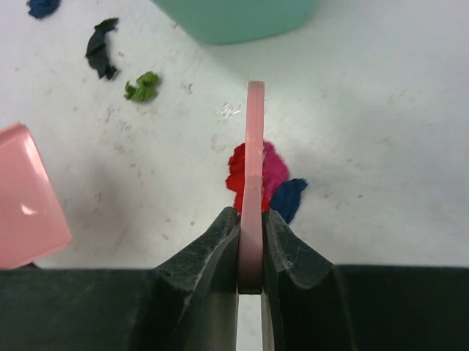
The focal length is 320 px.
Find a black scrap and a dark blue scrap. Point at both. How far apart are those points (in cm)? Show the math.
Black scrap: at (95, 50), depth: about 47.3 cm
Dark blue scrap: at (287, 195), depth: about 40.2 cm
Gap in the image plane: about 35.2 cm
Depth gap = 47.3 - 40.2 = 7.1 cm
Total distance = sqrt(gap in the image plane^2 + depth gap^2) = sqrt(35.2^2 + 7.1^2) = 35.9 cm
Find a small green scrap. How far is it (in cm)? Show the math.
Location: (141, 94)
Edge pixels: (125, 97), (159, 80)
Apparent size = sqrt((159 - 125)^2 + (97 - 80)^2) = 38 px
Actual size: about 5.4 cm
Distance = focal length * actual size / apparent size = 320 * 5.4 / 38 = 45.5 cm
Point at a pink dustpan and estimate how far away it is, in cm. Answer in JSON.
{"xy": [6, 223], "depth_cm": 33.5}
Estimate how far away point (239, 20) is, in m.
0.361
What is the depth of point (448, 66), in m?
0.371
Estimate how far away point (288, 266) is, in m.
0.077
